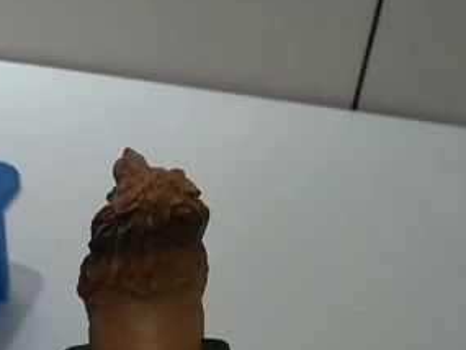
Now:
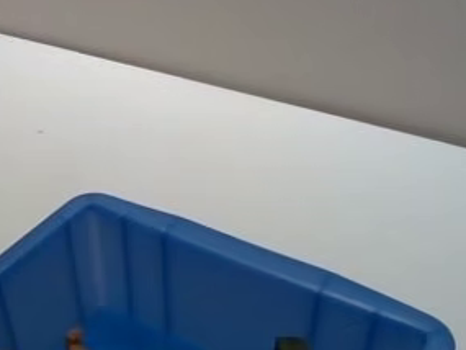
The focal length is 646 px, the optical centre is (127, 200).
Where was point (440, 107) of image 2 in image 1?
[77, 42]
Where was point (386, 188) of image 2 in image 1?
[33, 109]
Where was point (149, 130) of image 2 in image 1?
out of view
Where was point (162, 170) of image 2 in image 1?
out of view
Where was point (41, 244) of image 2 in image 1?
out of view
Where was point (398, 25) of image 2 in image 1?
out of view
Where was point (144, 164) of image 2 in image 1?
out of view
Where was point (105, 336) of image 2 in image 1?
out of view
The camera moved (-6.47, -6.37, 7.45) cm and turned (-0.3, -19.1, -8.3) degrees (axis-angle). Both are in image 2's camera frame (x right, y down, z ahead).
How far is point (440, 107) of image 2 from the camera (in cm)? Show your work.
Match in image 1: (77, 42)
Lens distortion: small
With the camera's turn undone = (77, 42) rotated by (0.3, 19.1, 8.3) degrees = (321, 43)
Parallax in x = 321 − 440 = -119 px
Pixels from centre = 321 − 127 = 194 px
Depth = (focal length × move right − pixels from centre × move ahead) ÷ parallax = (646 × (-6.47) − 194 × 7.45) ÷ (-119) = (-4179.62 − 1445.3) ÷ (-119) = -5624.92 ÷ (-119) = 47.3 cm
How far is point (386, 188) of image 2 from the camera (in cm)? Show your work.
Match in image 1: (33, 109)
Lens distortion: small
With the camera's turn undone = (33, 109) rotated by (0.3, 19.1, 8.3) degrees = (264, 108)
Parallax in x = 264 − 386 = -122 px
Pixels from centre = 264 − 127 = 137 px
Depth = (focal length × move right − pixels from centre × move ahead) ÷ parallax = (646 × (-6.47) − 137 × 7.45) ÷ (-122) = (-4179.62 − 1020.65) ÷ (-122) = -5200.27 ÷ (-122) = 42.6 cm
